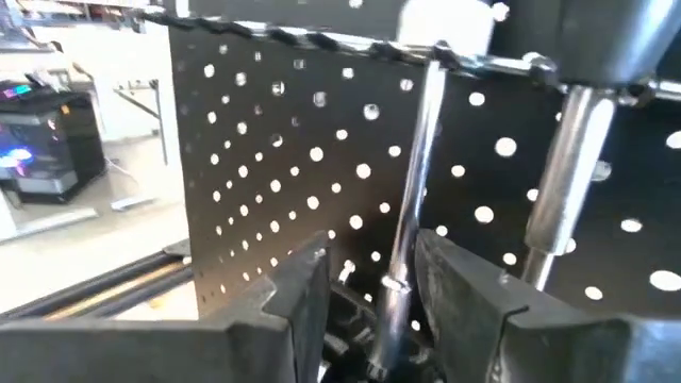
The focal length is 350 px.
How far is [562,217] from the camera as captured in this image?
0.290 feet

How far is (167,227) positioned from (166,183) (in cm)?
53.2

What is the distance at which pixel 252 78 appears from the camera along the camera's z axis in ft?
0.56

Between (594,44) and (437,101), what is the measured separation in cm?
4.0

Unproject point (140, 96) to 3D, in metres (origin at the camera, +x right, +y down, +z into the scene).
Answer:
(-2.041, -0.959, 3.536)

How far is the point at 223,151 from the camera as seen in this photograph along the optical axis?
7.93 inches

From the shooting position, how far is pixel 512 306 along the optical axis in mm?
62

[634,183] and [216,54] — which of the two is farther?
[216,54]

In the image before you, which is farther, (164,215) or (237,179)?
(164,215)

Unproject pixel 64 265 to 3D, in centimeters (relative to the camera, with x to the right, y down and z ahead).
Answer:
(-120.5, 33.5, 150.1)

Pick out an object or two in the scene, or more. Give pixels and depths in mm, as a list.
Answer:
- board (276, 160): 176 mm
- thicker shaft (570, 182): 86 mm

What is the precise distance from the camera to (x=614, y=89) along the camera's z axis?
7.7cm

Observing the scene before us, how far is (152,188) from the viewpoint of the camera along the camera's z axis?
7.130 feet

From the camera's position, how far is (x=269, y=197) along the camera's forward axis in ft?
0.62

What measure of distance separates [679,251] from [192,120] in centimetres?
22.5

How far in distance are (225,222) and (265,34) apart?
122mm

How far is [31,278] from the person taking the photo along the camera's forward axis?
55.81 inches

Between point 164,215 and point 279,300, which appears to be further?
point 164,215
